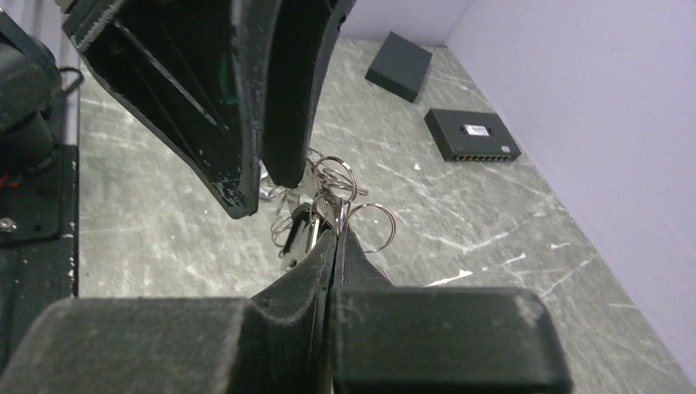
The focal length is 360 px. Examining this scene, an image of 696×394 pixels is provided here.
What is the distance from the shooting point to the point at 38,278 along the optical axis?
0.311 m

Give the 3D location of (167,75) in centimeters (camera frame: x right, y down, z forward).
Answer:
(-6.3, -4.0, 11.9)

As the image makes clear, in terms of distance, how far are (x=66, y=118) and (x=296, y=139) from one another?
15.43 inches

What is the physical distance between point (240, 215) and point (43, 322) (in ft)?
0.383

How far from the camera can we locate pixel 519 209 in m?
0.585

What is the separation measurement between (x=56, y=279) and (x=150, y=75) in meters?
0.294

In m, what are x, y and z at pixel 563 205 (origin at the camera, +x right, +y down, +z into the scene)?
(0.373, 0.018, 0.631)

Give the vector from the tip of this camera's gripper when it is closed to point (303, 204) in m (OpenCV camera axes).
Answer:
(-0.019, -0.014, 0.023)

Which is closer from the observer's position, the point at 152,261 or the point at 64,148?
the point at 152,261

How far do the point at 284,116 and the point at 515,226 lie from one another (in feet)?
1.620

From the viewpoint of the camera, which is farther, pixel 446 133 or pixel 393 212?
pixel 446 133

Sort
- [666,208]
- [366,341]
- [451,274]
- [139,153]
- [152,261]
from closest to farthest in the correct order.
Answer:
[366,341], [152,261], [139,153], [451,274], [666,208]

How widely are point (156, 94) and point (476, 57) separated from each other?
0.776 m

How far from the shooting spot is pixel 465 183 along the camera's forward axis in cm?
57.8

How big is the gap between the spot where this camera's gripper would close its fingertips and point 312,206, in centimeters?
2.4

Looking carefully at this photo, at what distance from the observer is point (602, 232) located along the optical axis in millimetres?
589

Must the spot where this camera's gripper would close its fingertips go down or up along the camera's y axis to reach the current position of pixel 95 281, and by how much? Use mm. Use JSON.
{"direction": "down", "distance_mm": 61}

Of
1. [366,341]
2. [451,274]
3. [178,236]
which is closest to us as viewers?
[366,341]

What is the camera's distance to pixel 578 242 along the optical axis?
0.588 meters

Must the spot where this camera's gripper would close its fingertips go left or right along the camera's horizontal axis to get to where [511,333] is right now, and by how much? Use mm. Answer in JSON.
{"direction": "right", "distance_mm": 20}

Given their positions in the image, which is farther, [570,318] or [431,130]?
[431,130]

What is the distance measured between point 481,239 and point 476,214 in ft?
0.140

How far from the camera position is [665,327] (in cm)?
52.6

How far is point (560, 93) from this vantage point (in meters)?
0.625

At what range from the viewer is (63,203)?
351mm

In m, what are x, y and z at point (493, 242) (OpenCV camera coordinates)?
(0.205, 0.070, 0.523)

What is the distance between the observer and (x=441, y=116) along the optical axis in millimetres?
617
